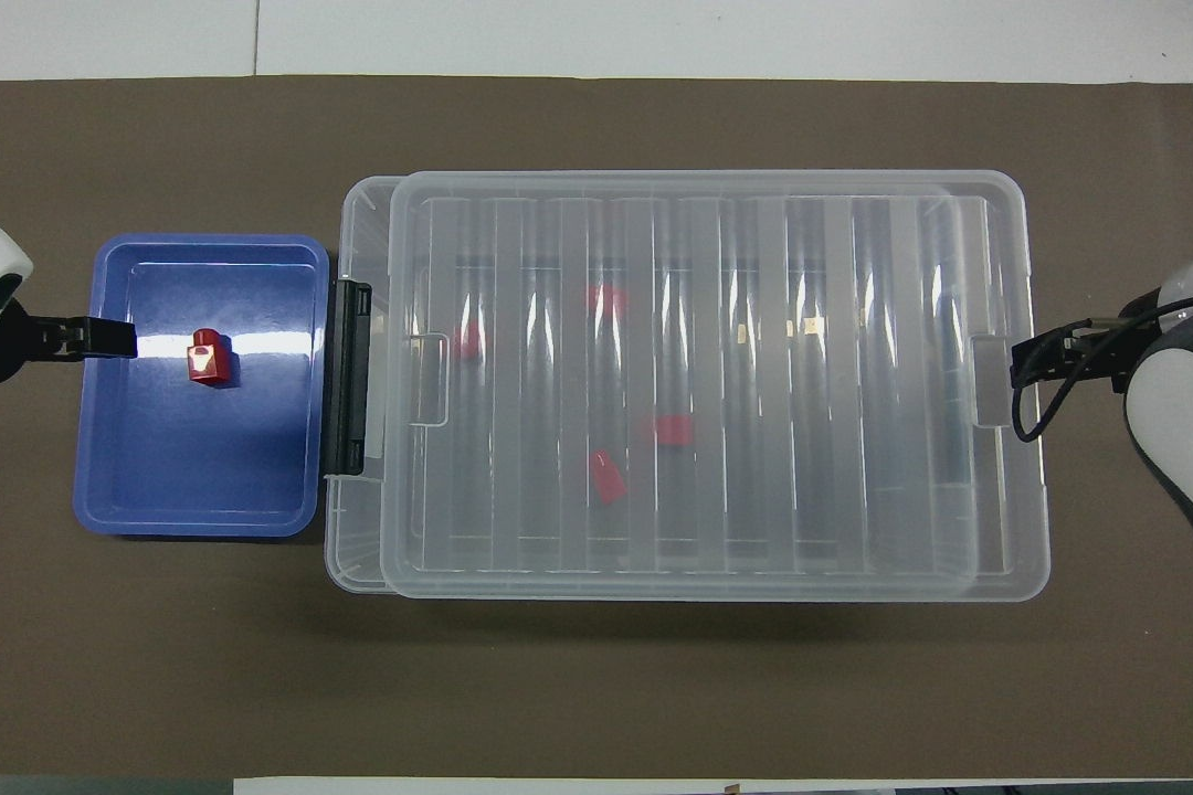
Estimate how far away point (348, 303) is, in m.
0.699
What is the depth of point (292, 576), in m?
0.838
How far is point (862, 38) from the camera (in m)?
0.913
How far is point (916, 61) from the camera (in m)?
0.908
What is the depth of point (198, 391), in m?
0.850
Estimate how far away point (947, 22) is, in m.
0.913
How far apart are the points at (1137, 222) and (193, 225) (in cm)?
110.1
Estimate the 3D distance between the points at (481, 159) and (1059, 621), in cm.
83.3
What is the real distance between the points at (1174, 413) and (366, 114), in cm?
82.1
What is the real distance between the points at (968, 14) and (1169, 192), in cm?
31.4
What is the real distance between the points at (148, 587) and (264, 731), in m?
0.202
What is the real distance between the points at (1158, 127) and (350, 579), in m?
1.030
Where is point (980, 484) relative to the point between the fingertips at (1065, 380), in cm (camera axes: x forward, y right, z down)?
0.0, -7.6, 9.3
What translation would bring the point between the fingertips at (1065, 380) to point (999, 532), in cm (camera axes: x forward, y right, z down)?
-1.4, -6.7, 13.4
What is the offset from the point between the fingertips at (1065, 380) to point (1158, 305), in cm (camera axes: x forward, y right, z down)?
-15.0, -3.4, -4.9
